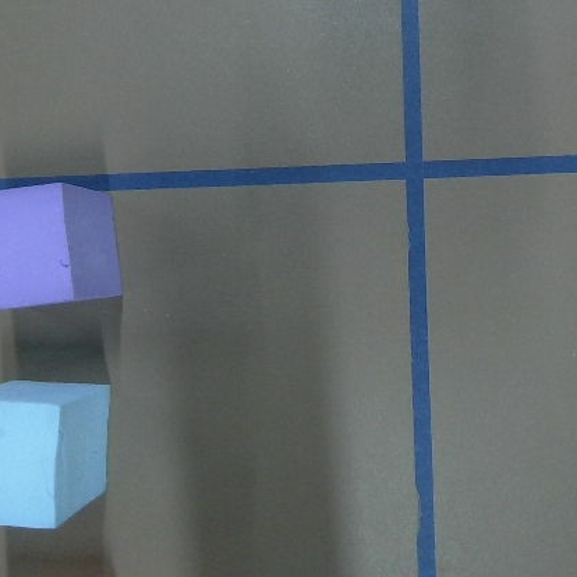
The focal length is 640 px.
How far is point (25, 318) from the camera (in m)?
0.385
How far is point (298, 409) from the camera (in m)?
0.373
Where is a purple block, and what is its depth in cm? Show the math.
Location: (31, 245)
Endpoints: (27, 188), (40, 304)
Span in the image = √((40 − 27)² + (304 − 188)²) = 117 px
Real span ≈ 5.9 cm
Distance = focal length × real span / span in the image = 640 × 5.9 / 117 = 32.3 cm
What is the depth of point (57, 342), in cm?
38.3
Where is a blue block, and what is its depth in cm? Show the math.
Location: (25, 441)
Endpoints: (22, 525), (28, 381)
Span in the image = √((28 − 22)² + (525 − 381)²) = 144 px
Real span ≈ 7.8 cm
Distance = focal length × real span / span in the image = 640 × 7.8 / 144 = 34.7 cm
